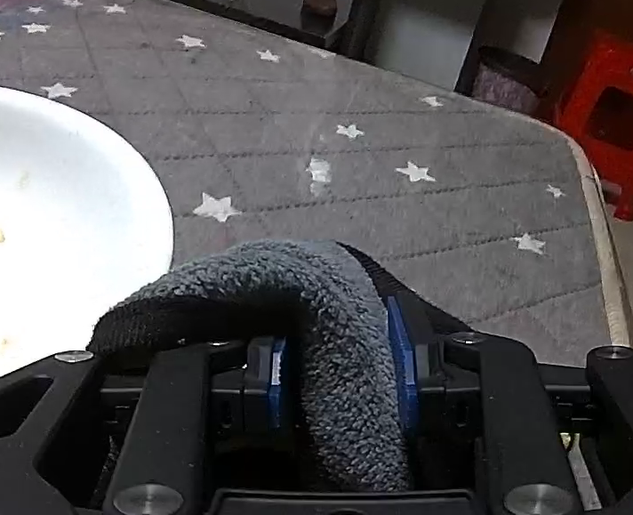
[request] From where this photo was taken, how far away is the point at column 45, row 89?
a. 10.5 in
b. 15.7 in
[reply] b
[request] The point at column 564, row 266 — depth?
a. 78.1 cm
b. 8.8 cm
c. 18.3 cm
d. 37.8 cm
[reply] d
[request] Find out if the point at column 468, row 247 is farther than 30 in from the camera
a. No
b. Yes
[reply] a
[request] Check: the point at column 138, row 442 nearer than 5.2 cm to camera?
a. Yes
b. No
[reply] b
